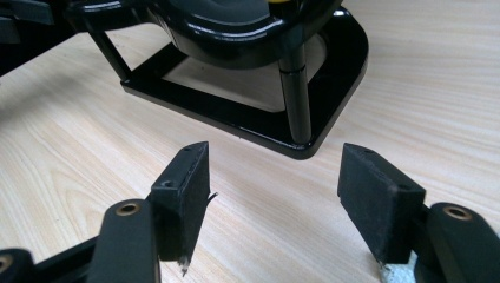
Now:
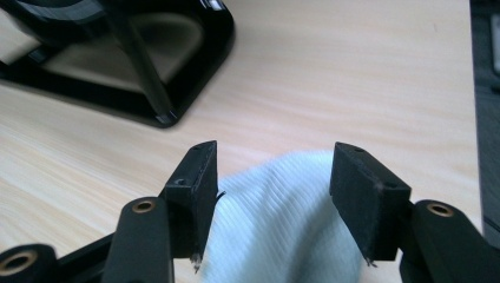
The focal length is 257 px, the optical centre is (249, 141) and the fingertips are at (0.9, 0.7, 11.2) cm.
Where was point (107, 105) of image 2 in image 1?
[232, 123]
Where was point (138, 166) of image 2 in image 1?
[268, 198]
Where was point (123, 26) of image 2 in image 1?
[291, 52]
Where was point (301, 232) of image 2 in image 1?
out of view
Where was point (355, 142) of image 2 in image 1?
out of view
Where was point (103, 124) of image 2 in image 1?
[225, 143]
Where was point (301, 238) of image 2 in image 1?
out of view
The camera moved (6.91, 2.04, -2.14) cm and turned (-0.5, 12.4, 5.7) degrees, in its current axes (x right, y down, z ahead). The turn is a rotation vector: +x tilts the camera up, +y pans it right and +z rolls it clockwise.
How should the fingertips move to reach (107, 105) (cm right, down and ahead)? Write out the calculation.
Match in image 1: (232, 123)
Lens distortion: small
Corrected for the turn = (232, 123) rotated by (0.5, -12.4, -5.7) degrees = (173, 125)
Disparity in x = 173 - 107 = 66 px
Pixels from centre = 173 - 249 = -76 px
Depth = (focal length * move right - pixels from centre * move ahead) / disparity = (257 * 6.91 - (-76) * (-2.14)) / 66 = (1775.87 - 162.64) / 66 = 1613.23 / 66 = 24.4 cm
Right of the camera = (x - centre x) * depth / focal length = (107 - 249) * 24.4 / 257 = -13.5 cm
Down from the camera = (y - centre y) * depth / focal length = (105 - 141) * 24.4 / 257 = -3.4 cm
From the fingertips = (right, down, depth) - fingertips = (-13.5, -3.4, 24.4) - (0.9, 0.7, 11.2) = (-14.4, -4.1, 13.2) cm
Is that point where the fingertips would close? no
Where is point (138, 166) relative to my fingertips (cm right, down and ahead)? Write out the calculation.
Match in image 1: (268, 198)
Lens distortion: small
Corrected for the turn = (268, 198) rotated by (0.5, -12.4, -5.7) degrees = (218, 197)
Disparity in x = 218 - 138 = 80 px
Pixels from centre = 218 - 249 = -31 px
Depth = (focal length * move right - pixels from centre * move ahead) / disparity = (257 * 6.91 - (-31) * (-2.14)) / 80 = (1775.87 - 66.34) / 80 = 1709.53 / 80 = 21.4 cm
Right of the camera = (x - centre x) * depth / focal length = (138 - 249) * 21.4 / 257 = -9.2 cm
Down from the camera = (y - centre y) * depth / focal length = (166 - 141) * 21.4 / 257 = 2.1 cm
From the fingertips = (right, down, depth) - fingertips = (-9.2, 2.1, 21.4) - (0.9, 0.7, 11.2) = (-10.1, 1.4, 10.2) cm
Is that point where the fingertips would close? no
